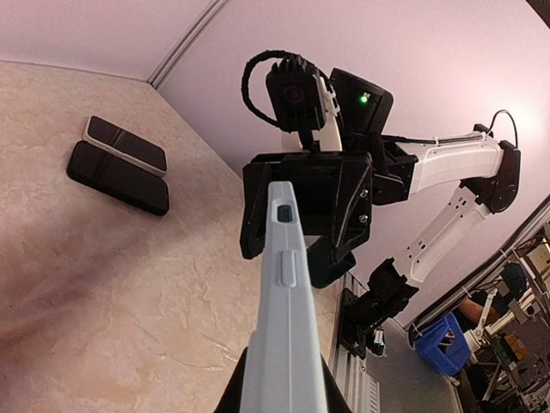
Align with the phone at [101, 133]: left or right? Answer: left
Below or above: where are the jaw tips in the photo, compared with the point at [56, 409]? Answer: above
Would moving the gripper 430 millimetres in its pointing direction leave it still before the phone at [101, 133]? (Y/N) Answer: N
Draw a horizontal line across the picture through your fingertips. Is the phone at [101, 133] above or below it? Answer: above
